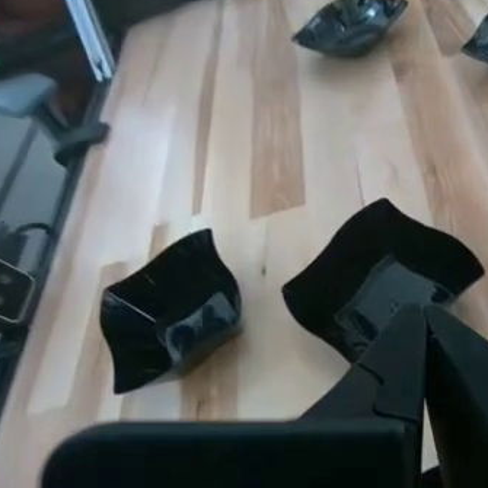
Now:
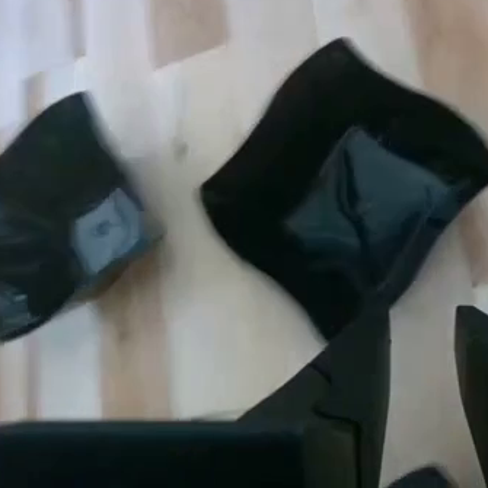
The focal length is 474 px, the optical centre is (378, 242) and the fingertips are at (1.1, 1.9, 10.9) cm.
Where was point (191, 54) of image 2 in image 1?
[275, 211]
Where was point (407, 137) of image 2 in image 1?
[423, 258]
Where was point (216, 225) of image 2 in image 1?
[290, 311]
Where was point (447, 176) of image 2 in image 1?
[451, 282]
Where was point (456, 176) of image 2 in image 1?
[457, 282]
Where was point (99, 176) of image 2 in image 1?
[206, 285]
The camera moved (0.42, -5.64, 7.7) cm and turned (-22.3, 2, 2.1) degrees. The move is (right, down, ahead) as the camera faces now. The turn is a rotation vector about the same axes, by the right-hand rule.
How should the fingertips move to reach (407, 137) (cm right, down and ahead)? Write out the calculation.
Same point in image 1: (423, 258)
Lens distortion: small
Without the rotation = (423, 258) rotated by (22.3, -2, -2.1) degrees = (406, 65)
Disparity in y = 65 - 137 = -72 px
Pixels from centre = 65 - 242 = -177 px
Depth = (focal length · move down - pixels from centre · move ahead) / disparity = (474 · (-5.64) - (-177) · 7.7) / (-72) = (-2673.36 - (-1362.9)) / (-72) = -1310.46 / (-72) = 18.2 cm
Right of the camera = (x - centre x) · depth / focal length = (407 - 378) · 18.2 / 474 = 1.1 cm
Down from the camera = (y - centre y) · depth / focal length = (137 - 242) · 18.2 / 474 = -4.0 cm
From the fingertips = (right, down, depth) - fingertips = (1.1, -4.0, 18.2) - (1.1, 1.9, 10.9) = (0.0, -5.9, 7.3) cm
Between the fingers? no
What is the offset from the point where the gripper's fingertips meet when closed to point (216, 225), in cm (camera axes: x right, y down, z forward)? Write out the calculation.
Same point in image 1: (290, 311)
Lens distortion: small
Without the rotation = (290, 311) rotated by (22.3, -2, -2.1) degrees = (270, 127)
Disparity in y = 127 - 225 = -98 px
Pixels from centre = 127 - 242 = -115 px
Depth = (focal length · move down - pixels from centre · move ahead) / disparity = (474 · (-5.64) - (-115) · 7.7) / (-98) = (-2673.36 - (-885.5)) / (-98) = -1787.86 / (-98) = 18.2 cm
Right of the camera = (x - centre x) · depth / focal length = (216 - 378) · 18.2 / 474 = -6.2 cm
Down from the camera = (y - centre y) · depth / focal length = (225 - 242) · 18.2 / 474 = -0.7 cm
From the fingertips = (right, down, depth) - fingertips = (-6.2, -0.7, 18.2) - (1.1, 1.9, 10.9) = (-7.3, -2.6, 7.3) cm
Between the fingers? no
